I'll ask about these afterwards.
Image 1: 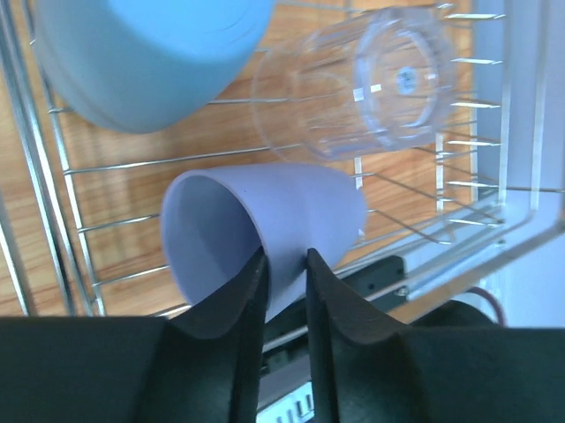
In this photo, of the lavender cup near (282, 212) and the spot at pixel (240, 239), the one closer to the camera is the lavender cup near (282, 212).
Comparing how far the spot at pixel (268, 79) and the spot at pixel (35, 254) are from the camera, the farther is the spot at pixel (268, 79).
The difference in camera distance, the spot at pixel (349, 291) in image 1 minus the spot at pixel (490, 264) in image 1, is -14.9cm.
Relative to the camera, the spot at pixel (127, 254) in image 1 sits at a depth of 21.1cm.
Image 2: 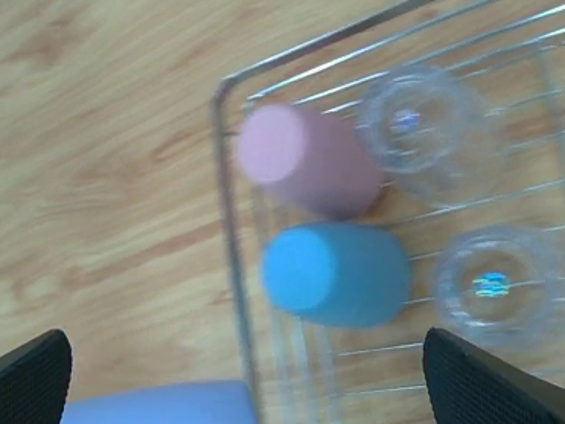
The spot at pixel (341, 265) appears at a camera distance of 34.8cm.
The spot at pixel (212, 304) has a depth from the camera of 53.9cm.
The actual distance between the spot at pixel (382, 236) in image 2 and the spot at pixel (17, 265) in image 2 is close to 46.0cm.
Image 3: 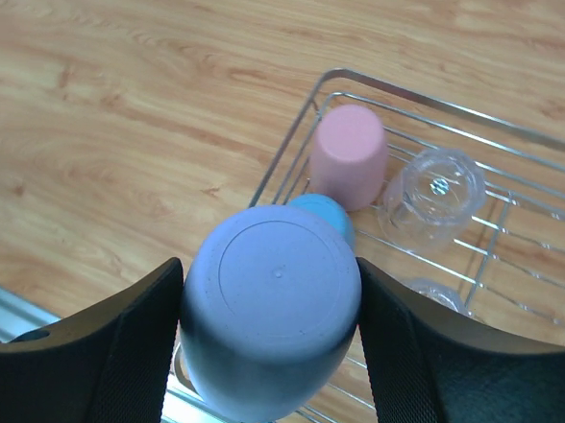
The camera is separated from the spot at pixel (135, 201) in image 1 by 20.9cm.
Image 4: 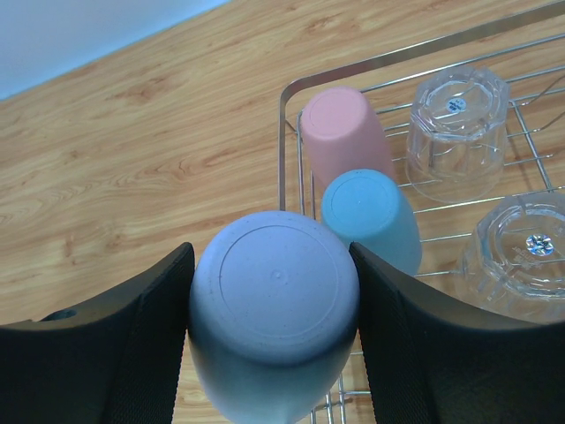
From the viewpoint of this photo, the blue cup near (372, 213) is 21.8cm away.
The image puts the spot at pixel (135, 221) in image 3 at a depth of 44.6cm.
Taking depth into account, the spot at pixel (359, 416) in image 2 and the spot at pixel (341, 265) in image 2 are 17.4cm apart.
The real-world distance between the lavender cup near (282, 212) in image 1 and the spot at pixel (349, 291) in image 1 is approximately 5.2cm.
